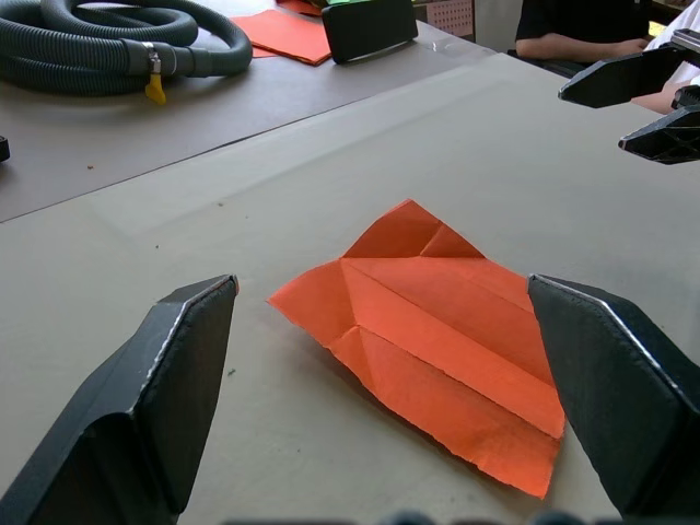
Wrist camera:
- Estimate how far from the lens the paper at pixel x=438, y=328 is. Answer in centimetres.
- 22.0 cm
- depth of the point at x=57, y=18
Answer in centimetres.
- 35.7 cm
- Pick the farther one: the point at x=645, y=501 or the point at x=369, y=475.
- the point at x=369, y=475
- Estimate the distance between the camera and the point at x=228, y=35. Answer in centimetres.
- 46.0 cm
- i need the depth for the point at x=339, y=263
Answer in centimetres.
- 24.6 cm
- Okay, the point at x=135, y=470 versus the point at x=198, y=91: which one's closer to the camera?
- the point at x=135, y=470
